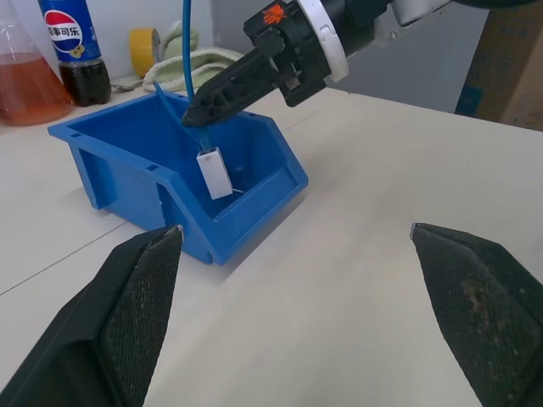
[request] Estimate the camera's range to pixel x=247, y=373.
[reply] 7.3 inches
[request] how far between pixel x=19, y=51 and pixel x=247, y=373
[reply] 21.2 inches
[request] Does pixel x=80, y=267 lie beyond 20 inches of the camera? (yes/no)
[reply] no
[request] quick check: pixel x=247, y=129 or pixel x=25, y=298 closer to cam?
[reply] pixel x=25, y=298
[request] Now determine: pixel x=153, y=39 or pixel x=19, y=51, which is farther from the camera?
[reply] pixel x=153, y=39
